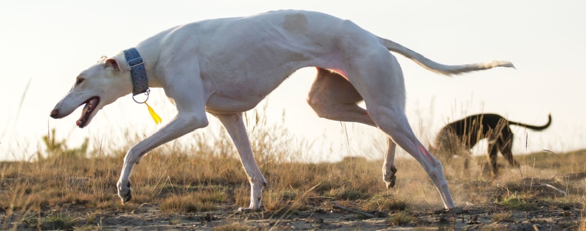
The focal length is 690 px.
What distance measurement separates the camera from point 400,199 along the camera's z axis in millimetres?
6586

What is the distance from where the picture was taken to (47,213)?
6.09 m

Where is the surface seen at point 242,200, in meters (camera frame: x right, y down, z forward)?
(-0.50, 0.84, 6.82)

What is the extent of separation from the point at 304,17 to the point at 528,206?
8.69 feet

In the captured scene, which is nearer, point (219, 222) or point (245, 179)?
point (219, 222)

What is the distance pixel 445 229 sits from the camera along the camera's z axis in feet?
15.5

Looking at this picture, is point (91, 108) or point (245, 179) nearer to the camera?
point (91, 108)

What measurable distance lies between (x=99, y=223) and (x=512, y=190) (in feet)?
15.6

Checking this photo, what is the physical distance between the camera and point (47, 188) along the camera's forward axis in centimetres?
751

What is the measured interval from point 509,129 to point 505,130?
0.09 m

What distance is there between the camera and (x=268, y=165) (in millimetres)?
9102

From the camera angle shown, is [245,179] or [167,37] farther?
[245,179]

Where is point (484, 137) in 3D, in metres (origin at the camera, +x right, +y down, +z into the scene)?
(2.80, 0.32, 10.12)

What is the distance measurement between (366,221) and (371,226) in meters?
0.25

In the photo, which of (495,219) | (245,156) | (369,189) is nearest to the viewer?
(495,219)

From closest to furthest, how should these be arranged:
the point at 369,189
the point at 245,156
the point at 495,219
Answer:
the point at 495,219
the point at 245,156
the point at 369,189

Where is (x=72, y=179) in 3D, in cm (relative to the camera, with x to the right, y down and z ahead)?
(-257, 75, 808)

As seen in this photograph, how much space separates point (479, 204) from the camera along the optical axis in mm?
6816

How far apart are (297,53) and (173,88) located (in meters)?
1.16

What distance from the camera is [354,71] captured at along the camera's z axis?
19.8 ft

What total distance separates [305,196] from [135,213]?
1.68 meters

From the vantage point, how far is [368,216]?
568cm

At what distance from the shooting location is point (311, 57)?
6.12 metres
